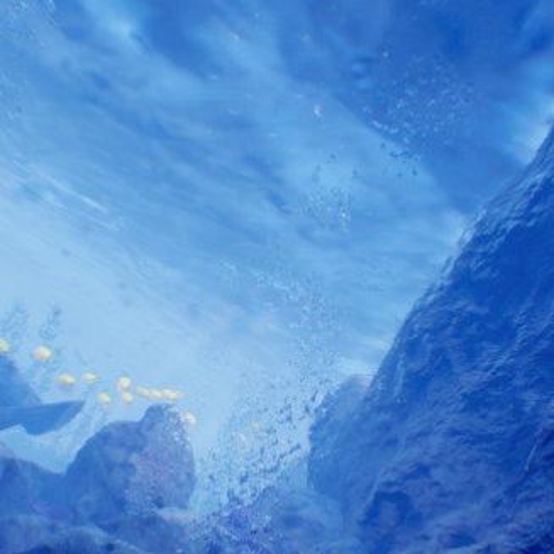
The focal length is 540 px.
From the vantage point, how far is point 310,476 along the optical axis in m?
13.9

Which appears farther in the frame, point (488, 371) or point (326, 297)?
point (326, 297)

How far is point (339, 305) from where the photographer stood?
2415 cm

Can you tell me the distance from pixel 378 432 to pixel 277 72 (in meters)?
8.39

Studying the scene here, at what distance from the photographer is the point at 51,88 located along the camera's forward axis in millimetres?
18732

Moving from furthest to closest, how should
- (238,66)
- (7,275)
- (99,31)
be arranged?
1. (7,275)
2. (99,31)
3. (238,66)

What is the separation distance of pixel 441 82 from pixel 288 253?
438 inches

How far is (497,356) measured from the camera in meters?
9.43

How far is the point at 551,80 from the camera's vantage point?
10107 mm

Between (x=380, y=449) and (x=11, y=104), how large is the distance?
18.5 meters

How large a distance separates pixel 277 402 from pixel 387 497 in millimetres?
37268

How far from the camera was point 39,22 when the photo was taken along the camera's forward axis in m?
15.8

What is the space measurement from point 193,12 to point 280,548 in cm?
1166

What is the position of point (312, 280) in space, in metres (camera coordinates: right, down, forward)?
(1.47, 0.33, 22.98)

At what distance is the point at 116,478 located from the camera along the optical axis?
1162cm

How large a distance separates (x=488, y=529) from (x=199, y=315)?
32801 mm

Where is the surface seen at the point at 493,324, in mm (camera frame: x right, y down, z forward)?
(3953, 938, 9929)

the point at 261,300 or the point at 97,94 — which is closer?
the point at 97,94

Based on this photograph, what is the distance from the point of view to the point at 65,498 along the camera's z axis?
12895mm

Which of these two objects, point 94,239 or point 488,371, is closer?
point 488,371

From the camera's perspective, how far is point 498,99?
35.9 feet

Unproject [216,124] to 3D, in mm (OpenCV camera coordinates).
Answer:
(-1725, -4092, 16113)

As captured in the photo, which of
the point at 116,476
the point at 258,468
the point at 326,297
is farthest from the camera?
the point at 258,468
